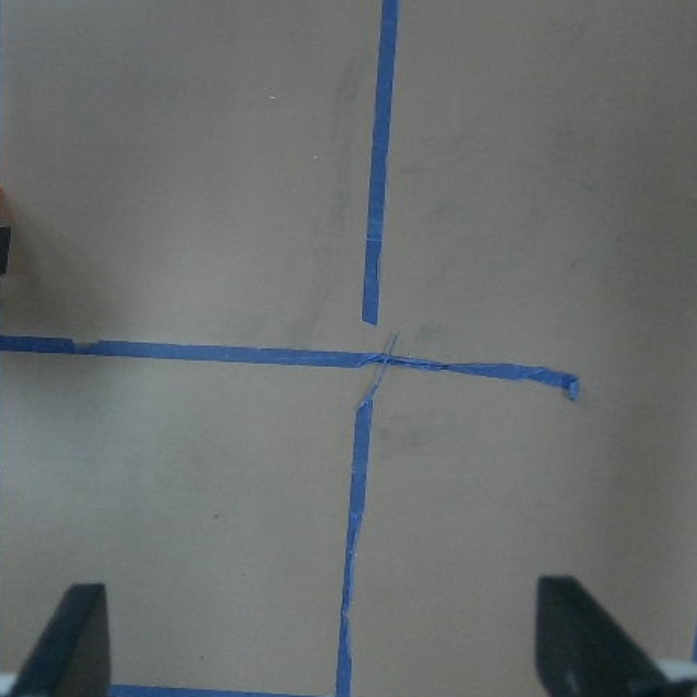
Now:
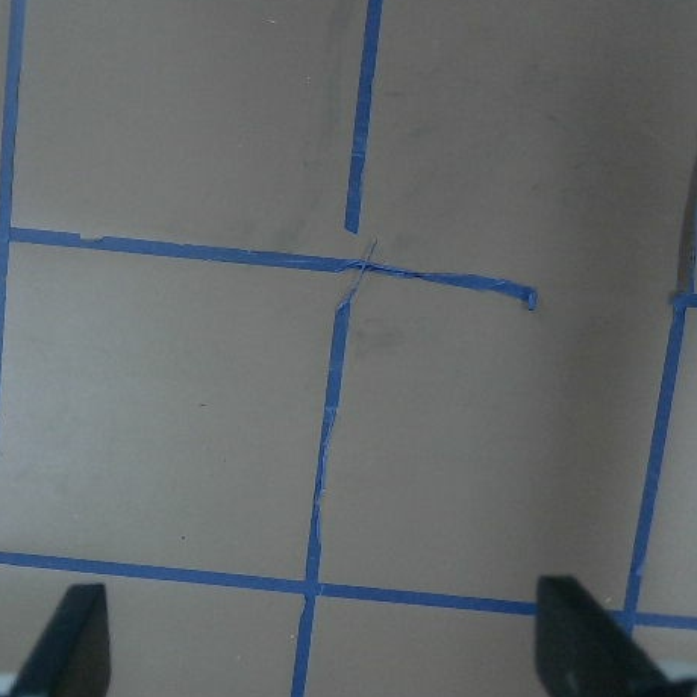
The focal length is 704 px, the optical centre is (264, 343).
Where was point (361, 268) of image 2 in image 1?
[383, 363]
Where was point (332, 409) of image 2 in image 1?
[357, 515]
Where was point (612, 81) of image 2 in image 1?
[656, 143]
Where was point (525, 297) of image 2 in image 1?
[565, 386]
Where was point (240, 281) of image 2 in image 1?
[250, 382]
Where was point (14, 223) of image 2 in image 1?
[0, 331]
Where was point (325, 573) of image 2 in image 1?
[357, 688]
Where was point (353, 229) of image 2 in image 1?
[372, 320]
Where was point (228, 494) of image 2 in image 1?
[248, 609]
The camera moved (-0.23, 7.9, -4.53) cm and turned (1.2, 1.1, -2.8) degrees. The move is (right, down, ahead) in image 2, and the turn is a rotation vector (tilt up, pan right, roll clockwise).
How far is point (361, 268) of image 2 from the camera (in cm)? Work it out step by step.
Match in image 1: (383, 363)
Lens distortion: small
With the camera's turn undone = (383, 363) rotated by (-1.2, -1.1, 2.8) degrees = (368, 383)
Shift in y = 383 - 268 = 115 px
Pixels from centre = 383 - 343 = 40 px
Depth = (focal length * move down - pixels from centre * move ahead) / shift = (704 * 7.9 - 40 * (-4.53)) / 115 = (5561.6 - (-181.2)) / 115 = 5742.8 / 115 = 49.9 cm
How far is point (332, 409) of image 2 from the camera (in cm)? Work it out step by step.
Match in image 1: (357, 515)
Lens distortion: small
With the camera's turn undone = (357, 515) rotated by (-1.2, -1.1, 2.8) degrees = (335, 534)
Shift in y = 534 - 409 = 125 px
Pixels from centre = 534 - 343 = 191 px
Depth = (focal length * move down - pixels from centre * move ahead) / shift = (704 * 7.9 - 191 * (-4.53)) / 125 = (5561.6 - (-865.23)) / 125 = 6426.83 / 125 = 51.4 cm
